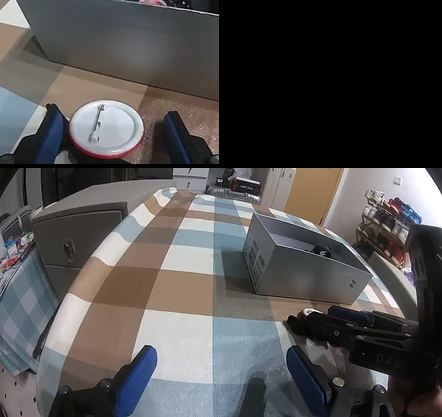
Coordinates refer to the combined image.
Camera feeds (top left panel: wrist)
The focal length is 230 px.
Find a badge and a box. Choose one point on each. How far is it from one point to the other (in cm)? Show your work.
Badge: at (107, 128), depth ≈ 11.7 cm
Box: at (183, 44), depth ≈ 10.4 cm
Offset across the image ≈ 5.7 cm
Depth offset = 11.7 - 10.4 = 1.3 cm
Total distance = √(offset across the image² + depth offset²) = √(5.7² + 1.3²) = 5.8 cm
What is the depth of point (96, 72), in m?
0.155
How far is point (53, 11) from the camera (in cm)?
12.3
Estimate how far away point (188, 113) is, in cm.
12.6
